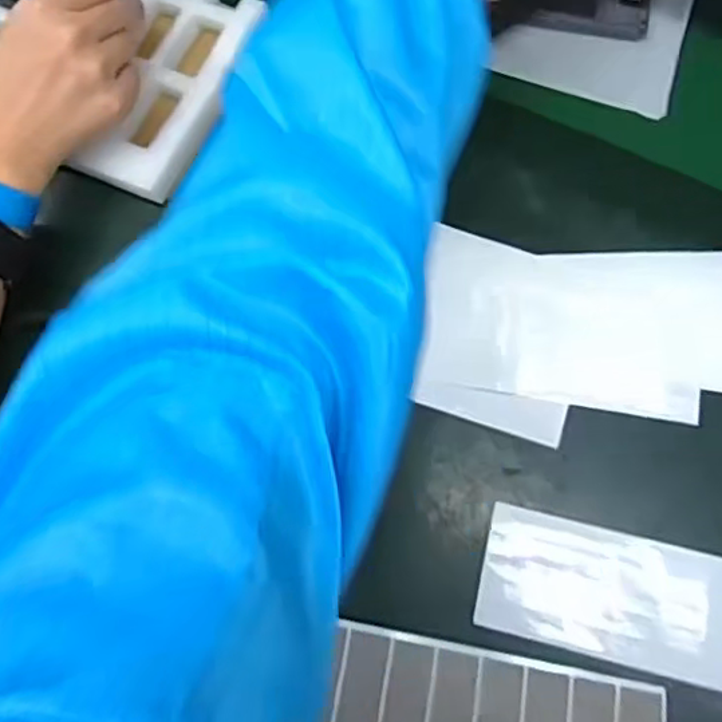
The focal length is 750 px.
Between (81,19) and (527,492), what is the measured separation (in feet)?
1.16

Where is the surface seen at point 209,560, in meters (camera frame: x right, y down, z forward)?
(-0.034, 0.043, 0.195)

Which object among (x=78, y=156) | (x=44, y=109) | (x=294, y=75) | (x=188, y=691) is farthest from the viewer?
(x=78, y=156)

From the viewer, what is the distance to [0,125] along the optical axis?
15.68 inches

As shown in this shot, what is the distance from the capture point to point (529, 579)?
16.08 inches

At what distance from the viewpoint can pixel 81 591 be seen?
190 mm

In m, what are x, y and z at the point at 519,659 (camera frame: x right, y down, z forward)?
(0.080, 0.136, 0.401)

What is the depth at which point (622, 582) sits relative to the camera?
405 millimetres

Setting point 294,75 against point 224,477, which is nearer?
point 224,477

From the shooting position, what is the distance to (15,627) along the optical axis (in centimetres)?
18.6

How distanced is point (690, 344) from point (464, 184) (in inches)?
6.25

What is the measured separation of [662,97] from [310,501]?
379 mm

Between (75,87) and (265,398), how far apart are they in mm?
268

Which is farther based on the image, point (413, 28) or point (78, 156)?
point (78, 156)

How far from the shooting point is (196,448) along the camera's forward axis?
209 millimetres

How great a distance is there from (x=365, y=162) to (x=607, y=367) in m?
0.23

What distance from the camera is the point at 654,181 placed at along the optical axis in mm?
424

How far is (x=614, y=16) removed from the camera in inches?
18.60

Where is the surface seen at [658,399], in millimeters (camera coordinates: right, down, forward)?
(166, 16, 415)

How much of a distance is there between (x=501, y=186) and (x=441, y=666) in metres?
0.25

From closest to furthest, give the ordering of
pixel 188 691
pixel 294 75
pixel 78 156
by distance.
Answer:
1. pixel 188 691
2. pixel 294 75
3. pixel 78 156

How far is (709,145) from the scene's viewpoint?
449mm
